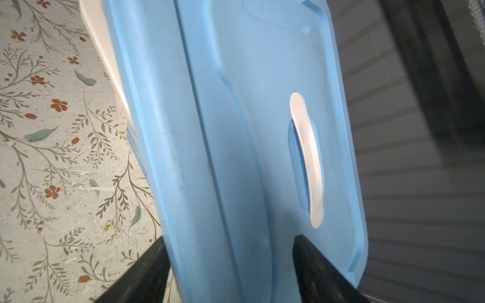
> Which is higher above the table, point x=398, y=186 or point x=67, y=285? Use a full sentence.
Of point x=398, y=186 and point x=67, y=285, point x=398, y=186 is higher.
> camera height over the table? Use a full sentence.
The camera is 29.3 centimeters above the table.
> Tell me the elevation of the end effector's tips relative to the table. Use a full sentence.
The tool tip's height over the table is 20.6 centimeters.
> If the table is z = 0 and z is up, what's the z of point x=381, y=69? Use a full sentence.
Measured up from the table, point x=381, y=69 is at 23.7 centimeters.
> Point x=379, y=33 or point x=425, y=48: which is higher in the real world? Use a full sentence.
Of point x=379, y=33 and point x=425, y=48, point x=425, y=48 is higher.
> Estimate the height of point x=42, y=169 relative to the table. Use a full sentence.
Point x=42, y=169 is 0.0 centimeters above the table.
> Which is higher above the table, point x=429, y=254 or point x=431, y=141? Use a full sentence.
The one that's higher is point x=431, y=141.
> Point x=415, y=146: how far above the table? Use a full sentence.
Relative to the table, the height of point x=415, y=146 is 23.9 centimeters.
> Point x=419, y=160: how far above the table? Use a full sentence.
Relative to the table, the height of point x=419, y=160 is 23.7 centimeters.
